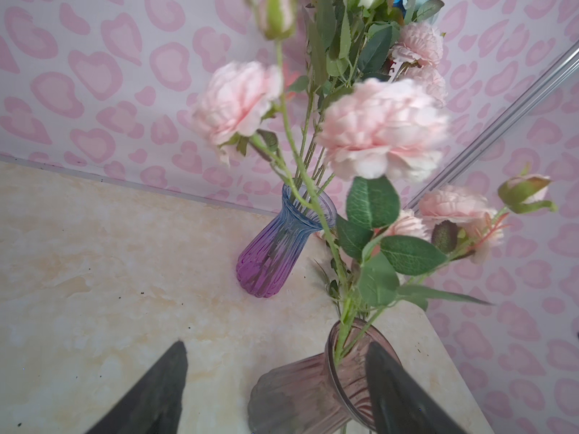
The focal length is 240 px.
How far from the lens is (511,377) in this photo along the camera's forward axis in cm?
62.2

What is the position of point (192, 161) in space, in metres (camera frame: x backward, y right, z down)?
(-0.541, -0.223, -0.118)

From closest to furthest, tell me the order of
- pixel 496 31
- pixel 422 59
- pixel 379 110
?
pixel 379 110 < pixel 422 59 < pixel 496 31

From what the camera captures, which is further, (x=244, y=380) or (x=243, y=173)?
(x=243, y=173)

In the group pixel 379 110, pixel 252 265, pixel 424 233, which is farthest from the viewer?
pixel 252 265

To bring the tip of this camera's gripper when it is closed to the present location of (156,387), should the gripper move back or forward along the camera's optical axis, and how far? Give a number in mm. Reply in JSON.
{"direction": "back", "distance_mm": 25}

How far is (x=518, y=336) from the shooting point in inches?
24.57

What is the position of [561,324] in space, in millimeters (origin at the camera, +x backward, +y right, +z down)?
(-572, 593, 221)

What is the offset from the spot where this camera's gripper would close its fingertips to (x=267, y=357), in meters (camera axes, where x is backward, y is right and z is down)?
(-0.327, -0.032, 0.178)

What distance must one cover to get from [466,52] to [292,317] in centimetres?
64.5

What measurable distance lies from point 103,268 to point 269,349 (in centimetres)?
30.5

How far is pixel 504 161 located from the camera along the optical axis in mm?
694

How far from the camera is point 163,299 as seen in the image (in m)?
0.39

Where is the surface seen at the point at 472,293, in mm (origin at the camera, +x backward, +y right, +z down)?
(-710, 505, 200)

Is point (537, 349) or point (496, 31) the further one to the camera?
point (537, 349)

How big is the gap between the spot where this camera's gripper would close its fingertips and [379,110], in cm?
13.4

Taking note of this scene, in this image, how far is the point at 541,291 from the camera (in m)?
0.60

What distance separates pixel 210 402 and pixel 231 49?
52.8 cm

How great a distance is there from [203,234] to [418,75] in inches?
17.90

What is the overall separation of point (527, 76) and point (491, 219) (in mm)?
639

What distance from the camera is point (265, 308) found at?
481mm

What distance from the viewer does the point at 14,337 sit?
27.5 centimetres

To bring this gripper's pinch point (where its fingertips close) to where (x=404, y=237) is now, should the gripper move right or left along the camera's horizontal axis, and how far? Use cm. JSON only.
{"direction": "right", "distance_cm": 8.9}

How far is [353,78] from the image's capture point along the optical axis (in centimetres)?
33.5

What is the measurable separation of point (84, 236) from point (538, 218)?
0.97 metres

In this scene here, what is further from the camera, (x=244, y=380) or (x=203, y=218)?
(x=203, y=218)

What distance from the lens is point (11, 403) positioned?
24.4cm
